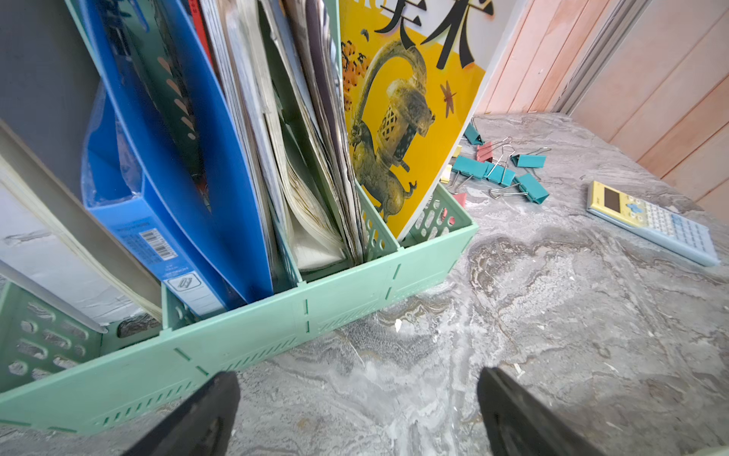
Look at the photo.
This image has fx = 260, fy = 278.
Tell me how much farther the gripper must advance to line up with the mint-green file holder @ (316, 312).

It's 8.9 cm.

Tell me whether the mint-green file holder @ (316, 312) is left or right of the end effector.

Left, no doubt.

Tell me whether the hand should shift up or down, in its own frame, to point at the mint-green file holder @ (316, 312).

It's down in the gripper's frame.

